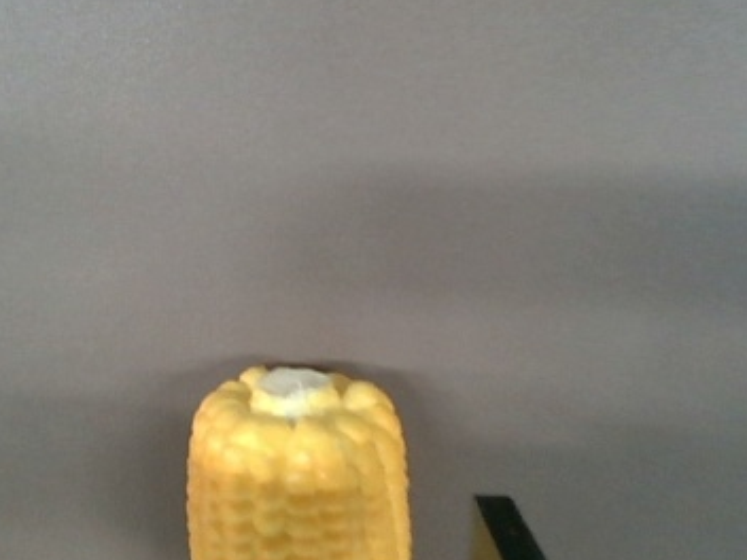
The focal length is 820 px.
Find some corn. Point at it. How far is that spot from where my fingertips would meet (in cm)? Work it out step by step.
Where the fingertips would meet: pixel (235, 514), depth ≈ 16.4 cm
Corn: pixel (296, 497), depth ≈ 17.1 cm
Forward = object depth - fingertip depth = 17.1 - 16.4 = 0.7 cm
Right of the fingertips ≈ 1.2 cm
Down from the fingertips ≈ -0.1 cm
Straight-line distance = √(forward² + right² + down²) = √(0.7² + 1.2² + (-0.1)²) = 1.4 cm
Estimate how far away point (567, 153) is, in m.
0.199
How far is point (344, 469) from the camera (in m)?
0.173
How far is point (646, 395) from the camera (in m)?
0.206
